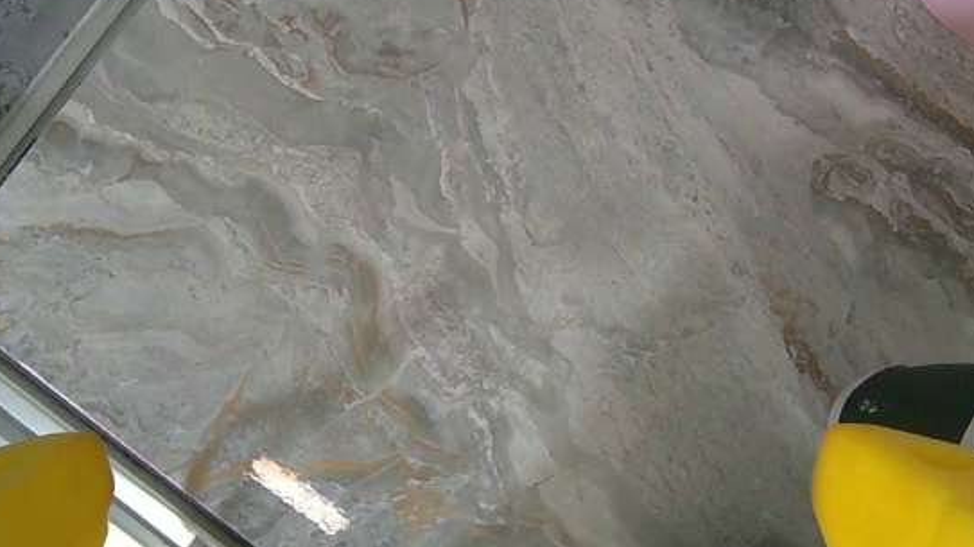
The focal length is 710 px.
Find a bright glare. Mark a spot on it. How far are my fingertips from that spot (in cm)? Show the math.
Where the fingertips would meet: at (458, 468), depth ≈ 9.3 cm
Bright glare: at (287, 483), depth ≈ 29.9 cm
Ahead = object depth − fingertip depth = 29.9 − 9.3 = 20.6 cm
Right of the fingertips ≈ -7.0 cm
Down from the fingertips ≈ 8.4 cm
Distance = √(ahead² + right² + down²) = √(20.6² + (-7.0)² + 8.4²) = 23.3 cm
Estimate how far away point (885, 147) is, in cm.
31.3
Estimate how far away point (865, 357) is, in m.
0.301
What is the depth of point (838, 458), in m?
0.088
